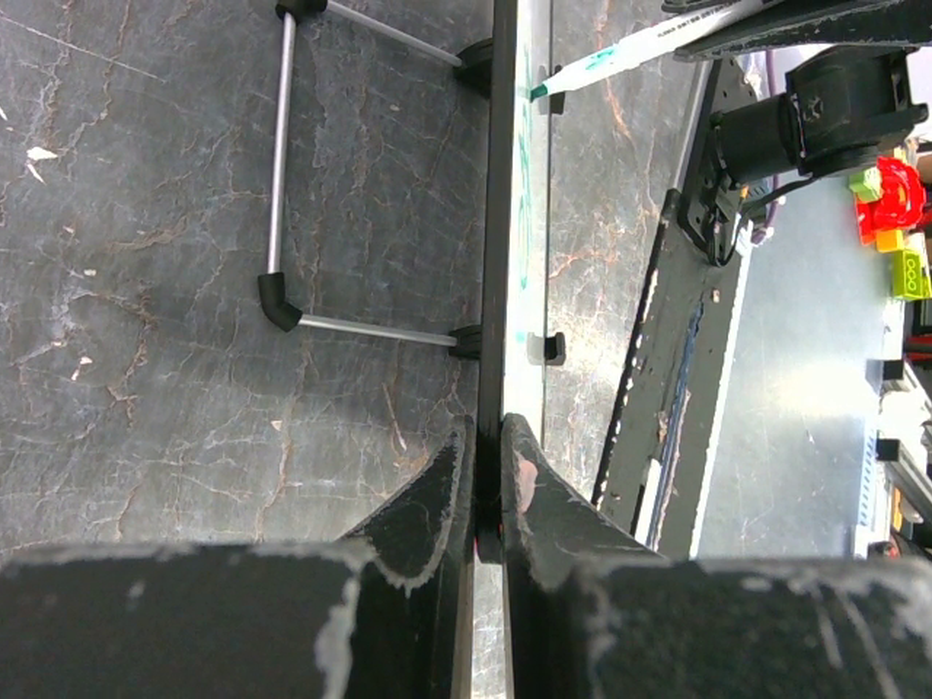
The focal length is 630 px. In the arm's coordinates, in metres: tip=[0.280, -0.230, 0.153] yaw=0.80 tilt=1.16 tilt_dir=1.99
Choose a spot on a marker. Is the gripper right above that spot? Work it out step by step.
Marker: at (647, 44)
Spot straight below the gripper: (259, 434)
Offset right in the image ~ 0.064 m
Offset up in the image ~ 0.125 m
Image right, in the arm's axes = (cos(yaw), sin(yaw)) = (cos(0.80), sin(0.80)) = (0.697, 0.717)
Image up, in the arm's axes = (-sin(yaw), cos(yaw)) = (-0.717, 0.697)
Move = offset right * image right + offset up * image up = 0.064 * (0.697, 0.717) + 0.125 * (-0.717, 0.697) = (-0.045, 0.133) m
Goal = tip + move = (0.280, -0.230) + (-0.045, 0.133) = (0.235, -0.097) m
Distance to move = sqrt((-0.045)**2 + 0.133**2) = 0.140 m
Lined up (within 0.02 m)? 0.140 >= 0.02, so no
